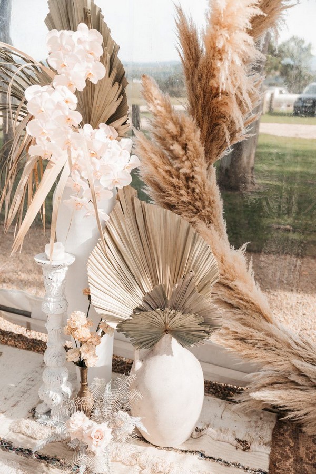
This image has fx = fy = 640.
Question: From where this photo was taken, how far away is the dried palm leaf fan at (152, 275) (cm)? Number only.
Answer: 162.5

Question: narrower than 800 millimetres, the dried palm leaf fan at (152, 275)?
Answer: Yep.

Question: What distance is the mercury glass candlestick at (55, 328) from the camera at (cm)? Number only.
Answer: 164.3

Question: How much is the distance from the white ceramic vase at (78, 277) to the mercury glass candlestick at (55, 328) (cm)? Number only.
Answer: 14.1

